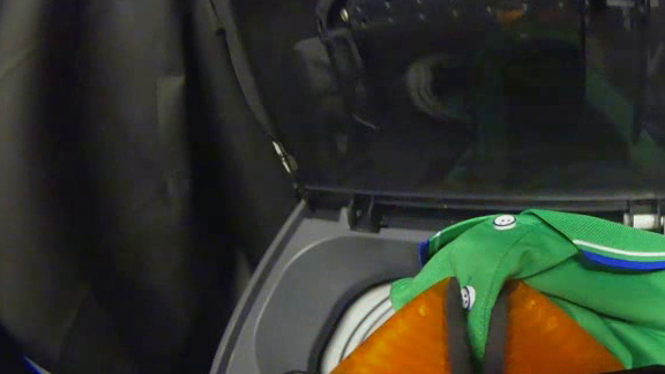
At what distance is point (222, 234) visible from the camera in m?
0.82

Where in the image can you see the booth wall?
(73,79)

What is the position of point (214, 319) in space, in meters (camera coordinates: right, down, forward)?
(-0.304, 0.351, 0.777)

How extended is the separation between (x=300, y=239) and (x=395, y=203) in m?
0.10

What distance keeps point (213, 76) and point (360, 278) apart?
55.4 cm

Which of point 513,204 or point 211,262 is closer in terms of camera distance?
point 513,204

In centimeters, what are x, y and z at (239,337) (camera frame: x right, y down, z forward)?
(-9.6, 15.1, 29.5)

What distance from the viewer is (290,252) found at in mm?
352

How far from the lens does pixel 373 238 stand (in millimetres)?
340

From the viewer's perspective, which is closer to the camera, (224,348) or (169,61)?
(224,348)

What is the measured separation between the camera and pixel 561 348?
83 mm

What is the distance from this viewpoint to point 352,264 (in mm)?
366

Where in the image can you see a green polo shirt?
(605, 283)

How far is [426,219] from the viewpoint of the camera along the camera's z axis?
326mm

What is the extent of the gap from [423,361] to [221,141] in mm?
754

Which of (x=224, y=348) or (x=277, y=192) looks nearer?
(x=224, y=348)

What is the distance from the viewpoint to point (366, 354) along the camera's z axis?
0.332 ft

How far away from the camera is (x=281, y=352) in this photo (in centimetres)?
29.9

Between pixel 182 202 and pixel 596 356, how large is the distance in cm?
75.0
